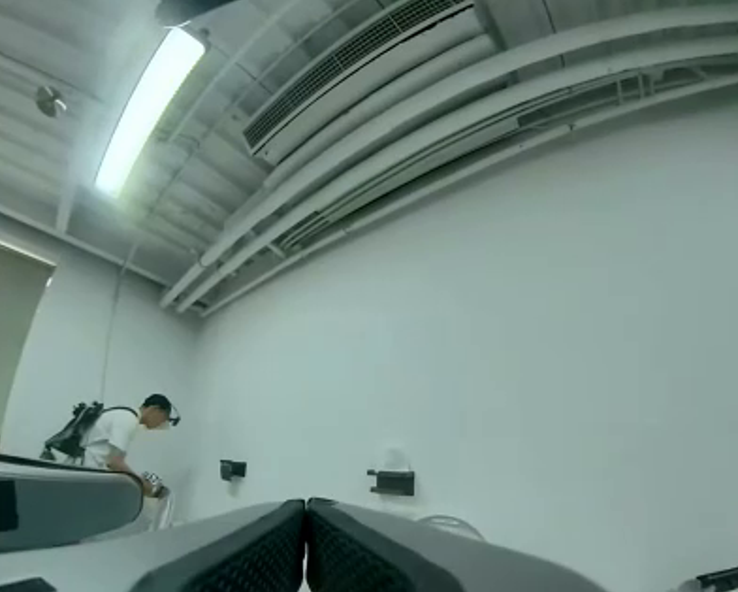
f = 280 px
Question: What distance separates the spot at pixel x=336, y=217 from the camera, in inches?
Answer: 76.9

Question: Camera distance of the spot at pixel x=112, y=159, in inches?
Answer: 48.7

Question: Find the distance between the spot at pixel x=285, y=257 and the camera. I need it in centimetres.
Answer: 213.3

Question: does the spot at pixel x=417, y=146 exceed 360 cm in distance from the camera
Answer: No.

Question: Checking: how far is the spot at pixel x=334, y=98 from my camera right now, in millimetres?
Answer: 1387

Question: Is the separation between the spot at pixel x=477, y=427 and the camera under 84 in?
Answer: Yes.

